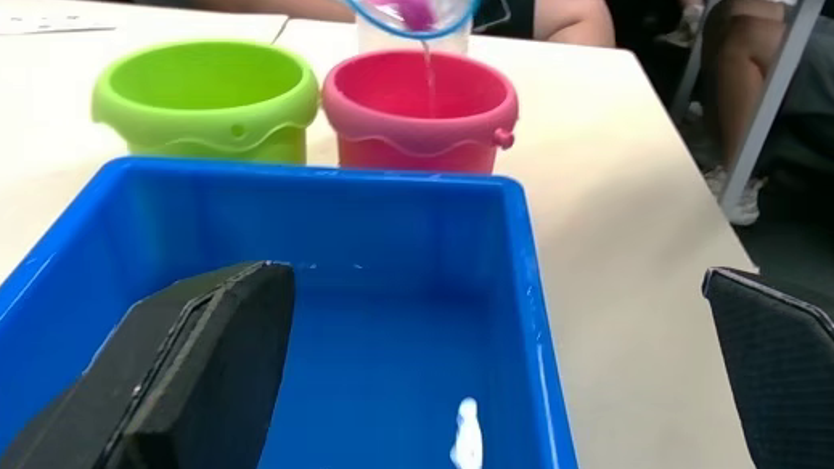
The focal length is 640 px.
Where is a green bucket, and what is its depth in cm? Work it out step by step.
Position in the image: (259, 110)
Edges: (94, 92), (319, 105)
Span in the image = sqrt((319 - 94)^2 + (105 - 92)^2) = 225 px
Physical span: about 11.3 cm
Depth = focal length * physical span / span in the image = 640 * 11.3 / 225 = 32.1 cm
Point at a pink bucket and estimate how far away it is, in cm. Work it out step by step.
Position in the image: (392, 126)
Edges: (324, 106), (517, 114)
Span in the image = sqrt((517 - 324)^2 + (114 - 106)^2) = 193 px
Physical span: about 10.4 cm
Depth = focal length * physical span / span in the image = 640 * 10.4 / 193 = 34.5 cm
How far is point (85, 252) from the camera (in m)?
0.255
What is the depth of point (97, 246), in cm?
26.3
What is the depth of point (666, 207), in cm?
44.9
